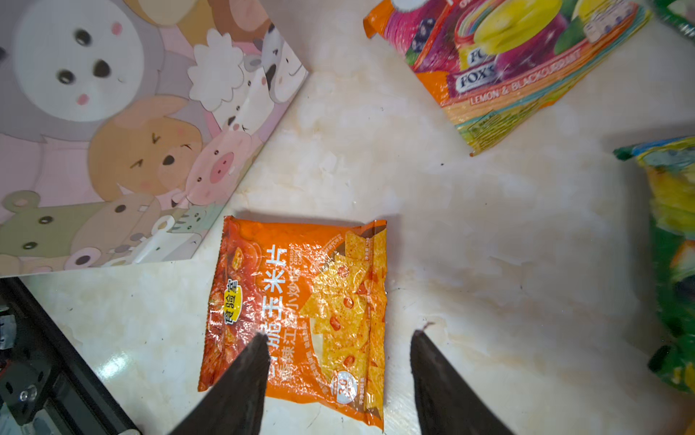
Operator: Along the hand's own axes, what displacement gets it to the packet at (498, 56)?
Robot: 11.0 centimetres right, 10.1 centimetres up, 13.5 centimetres forward.
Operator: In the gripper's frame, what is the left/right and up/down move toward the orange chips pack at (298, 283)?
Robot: 3.4 centimetres left, 4.7 centimetres down.
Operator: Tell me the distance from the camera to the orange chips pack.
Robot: About 19.3 centimetres.
